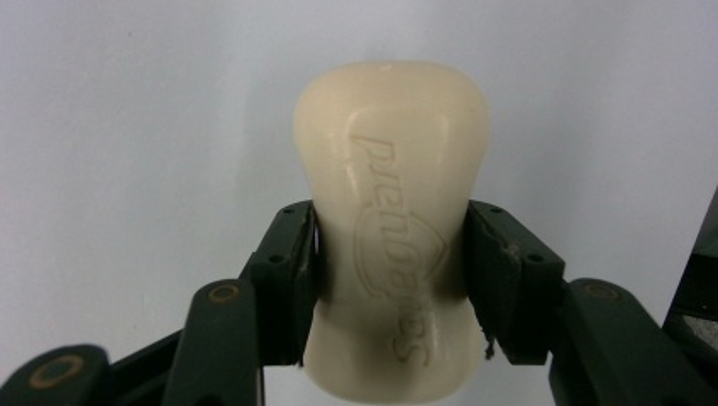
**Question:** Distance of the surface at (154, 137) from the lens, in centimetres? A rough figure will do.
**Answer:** I'd estimate 15 centimetres.

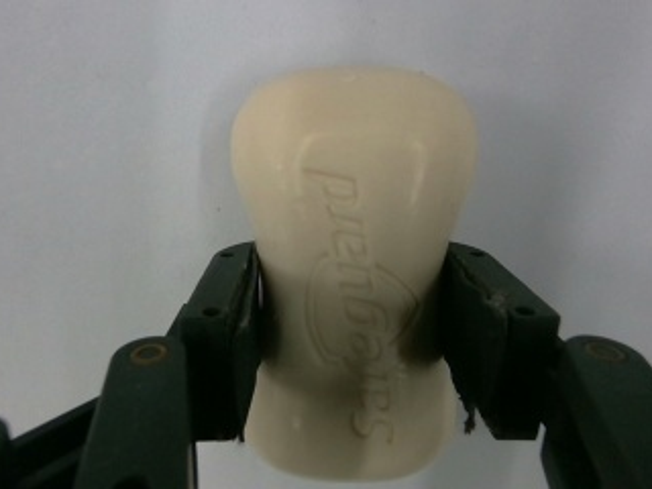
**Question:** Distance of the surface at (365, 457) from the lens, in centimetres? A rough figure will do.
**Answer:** I'd estimate 8 centimetres.

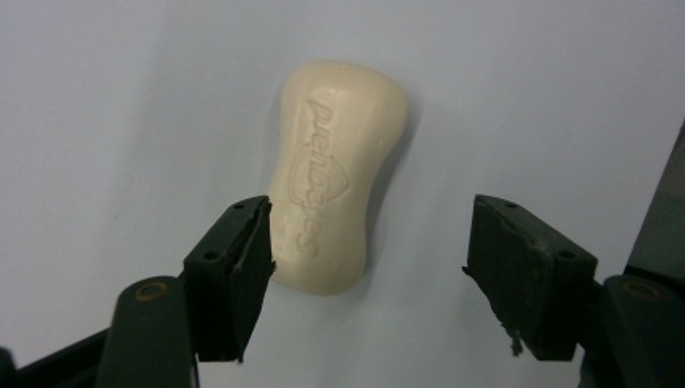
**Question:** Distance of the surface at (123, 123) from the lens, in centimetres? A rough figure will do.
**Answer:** I'd estimate 18 centimetres.

